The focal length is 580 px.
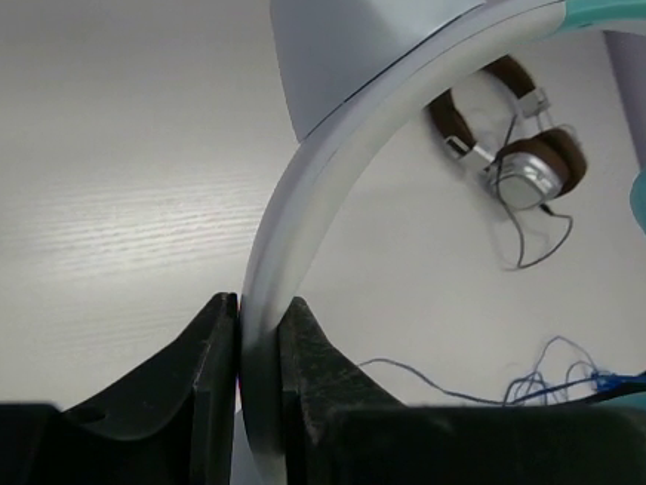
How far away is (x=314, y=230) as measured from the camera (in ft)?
0.39

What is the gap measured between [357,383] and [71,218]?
381 millimetres

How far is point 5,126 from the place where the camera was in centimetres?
40.3

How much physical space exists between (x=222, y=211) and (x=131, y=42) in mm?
160

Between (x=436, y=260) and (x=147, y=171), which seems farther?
(x=436, y=260)

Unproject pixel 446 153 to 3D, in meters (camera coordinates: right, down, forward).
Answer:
(0.134, -0.097, 0.644)

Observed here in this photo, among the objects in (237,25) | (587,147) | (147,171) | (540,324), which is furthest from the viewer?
(587,147)

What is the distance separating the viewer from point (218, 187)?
487mm

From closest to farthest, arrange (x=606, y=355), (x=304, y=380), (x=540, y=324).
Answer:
(x=304, y=380) < (x=540, y=324) < (x=606, y=355)

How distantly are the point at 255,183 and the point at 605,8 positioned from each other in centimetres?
40.6

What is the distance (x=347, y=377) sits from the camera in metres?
0.09

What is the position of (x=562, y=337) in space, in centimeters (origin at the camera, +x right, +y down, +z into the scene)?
(27.5, 10.9, 68.6)

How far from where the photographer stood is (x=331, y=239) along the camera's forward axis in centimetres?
53.8

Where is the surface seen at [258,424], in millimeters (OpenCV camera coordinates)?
(-14, 39, 124)

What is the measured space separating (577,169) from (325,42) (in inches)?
23.33

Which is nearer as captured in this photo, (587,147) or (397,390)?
(397,390)

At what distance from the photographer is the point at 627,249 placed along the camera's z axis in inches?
31.17

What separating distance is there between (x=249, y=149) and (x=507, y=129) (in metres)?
0.34

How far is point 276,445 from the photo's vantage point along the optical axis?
123 millimetres

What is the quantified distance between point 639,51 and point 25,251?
0.84 metres

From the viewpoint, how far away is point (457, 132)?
618 mm

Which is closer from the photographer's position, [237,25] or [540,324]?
[237,25]

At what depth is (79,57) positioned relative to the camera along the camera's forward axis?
444 millimetres
